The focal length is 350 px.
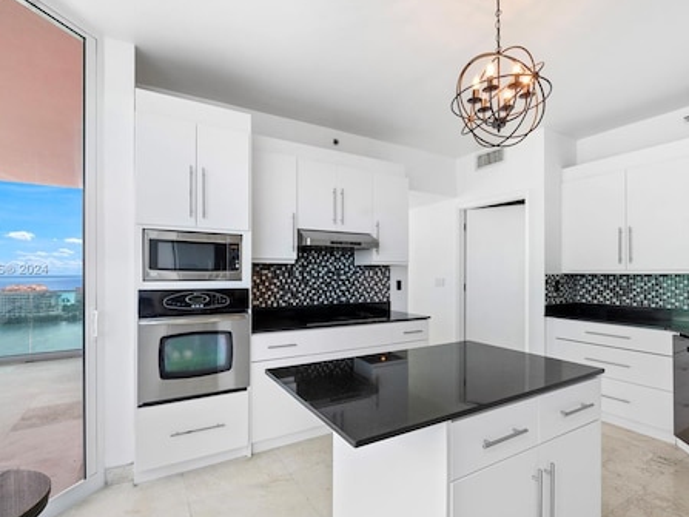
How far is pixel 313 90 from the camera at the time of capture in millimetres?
2830

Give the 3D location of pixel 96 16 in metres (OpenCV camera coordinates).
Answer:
(-1.38, -1.34, 2.03)

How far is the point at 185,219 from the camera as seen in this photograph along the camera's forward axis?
2.31 m

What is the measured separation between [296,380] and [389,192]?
7.99 ft

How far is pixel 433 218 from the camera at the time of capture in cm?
493

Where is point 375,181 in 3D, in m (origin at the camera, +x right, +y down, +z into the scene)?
(0.29, -0.71, 3.35)

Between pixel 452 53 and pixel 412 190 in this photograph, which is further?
pixel 412 190

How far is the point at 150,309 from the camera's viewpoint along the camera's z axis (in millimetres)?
2168

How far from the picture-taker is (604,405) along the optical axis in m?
3.04

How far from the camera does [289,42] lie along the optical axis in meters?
2.26

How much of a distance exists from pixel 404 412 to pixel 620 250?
124 inches

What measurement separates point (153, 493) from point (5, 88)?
2260 millimetres

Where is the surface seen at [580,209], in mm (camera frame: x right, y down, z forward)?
(2271, -463, 3436)

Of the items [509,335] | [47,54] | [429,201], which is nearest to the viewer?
[47,54]

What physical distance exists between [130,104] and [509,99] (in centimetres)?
217

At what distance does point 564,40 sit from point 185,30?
2295 millimetres

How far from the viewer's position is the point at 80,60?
2105 mm

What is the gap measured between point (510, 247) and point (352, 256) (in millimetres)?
1894

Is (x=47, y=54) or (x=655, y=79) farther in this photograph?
(x=655, y=79)

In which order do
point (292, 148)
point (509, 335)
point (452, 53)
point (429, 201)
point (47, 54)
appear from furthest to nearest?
point (429, 201) > point (509, 335) > point (292, 148) > point (452, 53) > point (47, 54)

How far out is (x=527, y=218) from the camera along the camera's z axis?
3.59 meters

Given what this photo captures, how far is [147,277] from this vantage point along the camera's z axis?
7.14 ft

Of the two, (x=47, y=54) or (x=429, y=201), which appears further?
(x=429, y=201)
